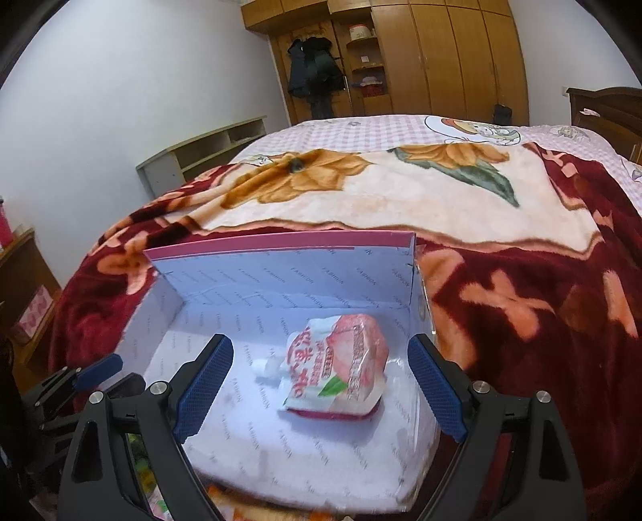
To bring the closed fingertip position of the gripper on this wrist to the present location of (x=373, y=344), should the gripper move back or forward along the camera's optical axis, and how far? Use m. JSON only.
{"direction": "forward", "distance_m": 0.023}

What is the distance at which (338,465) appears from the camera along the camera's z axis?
0.12 metres

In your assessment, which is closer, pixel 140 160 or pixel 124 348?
pixel 124 348

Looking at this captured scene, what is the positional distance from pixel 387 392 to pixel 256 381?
0.344 feet

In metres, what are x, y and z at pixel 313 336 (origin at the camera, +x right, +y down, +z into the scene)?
(-0.006, 0.047, 0.168)

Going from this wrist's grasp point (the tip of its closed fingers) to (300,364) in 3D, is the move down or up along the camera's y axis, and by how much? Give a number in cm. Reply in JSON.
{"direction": "down", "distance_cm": 2.7}

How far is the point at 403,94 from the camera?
1962 mm

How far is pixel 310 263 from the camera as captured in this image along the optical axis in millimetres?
187

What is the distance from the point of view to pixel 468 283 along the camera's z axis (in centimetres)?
18.9

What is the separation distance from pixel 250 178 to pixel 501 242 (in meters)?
0.55

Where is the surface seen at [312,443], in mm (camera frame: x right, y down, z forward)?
(-7, 120, 139)

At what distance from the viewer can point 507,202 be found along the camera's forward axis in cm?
32.1

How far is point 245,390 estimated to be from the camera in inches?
7.08

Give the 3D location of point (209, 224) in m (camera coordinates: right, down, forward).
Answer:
(-0.229, -0.092, 0.462)

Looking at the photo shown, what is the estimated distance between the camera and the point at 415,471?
0.351 ft

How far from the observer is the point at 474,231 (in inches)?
11.29

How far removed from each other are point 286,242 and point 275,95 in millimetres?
3317

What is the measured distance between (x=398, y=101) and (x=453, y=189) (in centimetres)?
237.4

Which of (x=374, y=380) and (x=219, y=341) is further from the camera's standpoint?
(x=374, y=380)

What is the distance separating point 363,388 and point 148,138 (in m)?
1.87

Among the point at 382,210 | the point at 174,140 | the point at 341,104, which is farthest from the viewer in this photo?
the point at 341,104

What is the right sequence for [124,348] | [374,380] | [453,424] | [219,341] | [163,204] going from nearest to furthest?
[453,424] < [219,341] < [374,380] < [124,348] < [163,204]

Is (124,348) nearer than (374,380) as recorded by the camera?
No

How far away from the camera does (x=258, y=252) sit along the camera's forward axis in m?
0.19

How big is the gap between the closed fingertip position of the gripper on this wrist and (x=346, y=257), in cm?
6.5

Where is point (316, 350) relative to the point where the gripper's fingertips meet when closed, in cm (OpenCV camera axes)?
(-0.5, 1.8, 3.1)

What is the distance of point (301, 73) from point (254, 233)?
3097 mm
